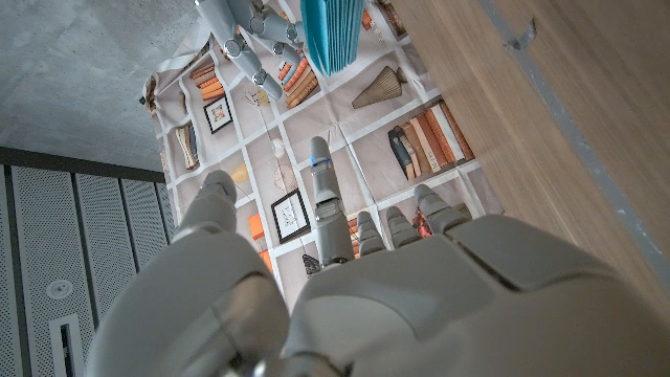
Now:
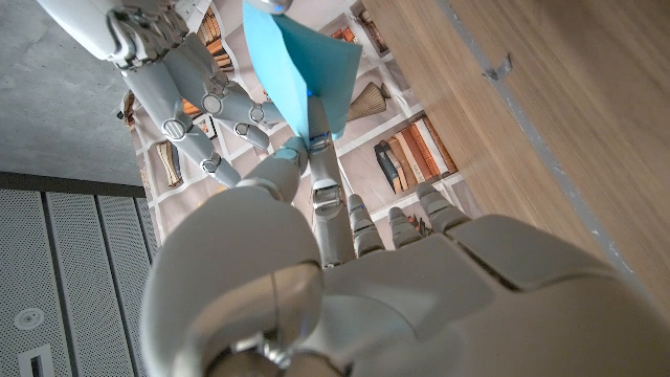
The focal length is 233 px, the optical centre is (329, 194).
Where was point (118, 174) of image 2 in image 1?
[140, 159]
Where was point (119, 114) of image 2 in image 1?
[142, 100]
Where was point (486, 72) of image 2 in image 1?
[507, 43]
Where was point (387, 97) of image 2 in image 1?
[403, 82]
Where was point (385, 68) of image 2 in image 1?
[402, 51]
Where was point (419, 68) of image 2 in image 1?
[437, 49]
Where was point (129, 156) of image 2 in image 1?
[150, 142]
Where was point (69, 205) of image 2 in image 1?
[96, 187]
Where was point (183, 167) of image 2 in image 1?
[200, 150]
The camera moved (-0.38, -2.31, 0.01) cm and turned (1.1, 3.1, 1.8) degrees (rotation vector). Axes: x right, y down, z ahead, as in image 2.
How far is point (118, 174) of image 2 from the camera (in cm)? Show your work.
Match in image 1: (140, 159)
Lens distortion: small
With the camera's turn undone = (140, 159) rotated by (-1.1, -3.1, -1.8) degrees = (118, 168)
Shift in y = 168 - 174 = -6 px, too small to triangulate
Depth ≈ 132.5 cm
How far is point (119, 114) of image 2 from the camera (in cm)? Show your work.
Match in image 1: (142, 100)
Lens distortion: small, but non-square pixels can throw off triangulation
Depth ≈ 88.9 cm
